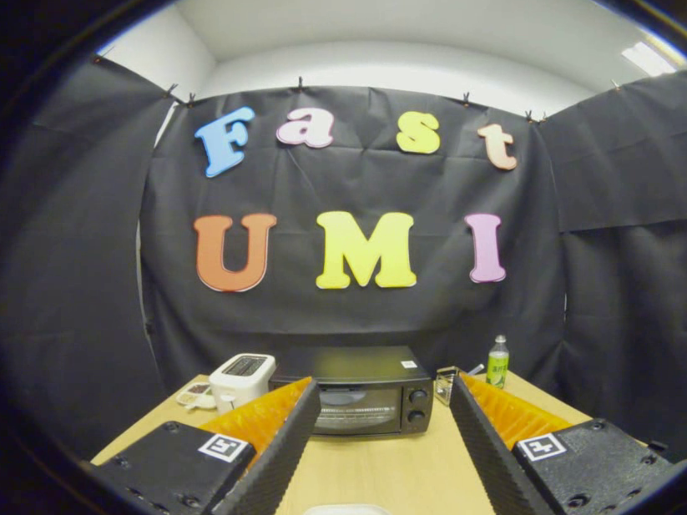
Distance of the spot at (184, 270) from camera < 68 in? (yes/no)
yes

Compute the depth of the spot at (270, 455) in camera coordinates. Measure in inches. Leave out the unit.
2.7

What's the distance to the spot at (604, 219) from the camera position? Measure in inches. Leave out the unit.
27.3

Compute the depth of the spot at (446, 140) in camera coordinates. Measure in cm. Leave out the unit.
104.0

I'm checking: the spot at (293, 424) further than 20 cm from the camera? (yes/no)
no

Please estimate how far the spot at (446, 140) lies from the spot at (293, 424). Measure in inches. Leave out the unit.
49.2

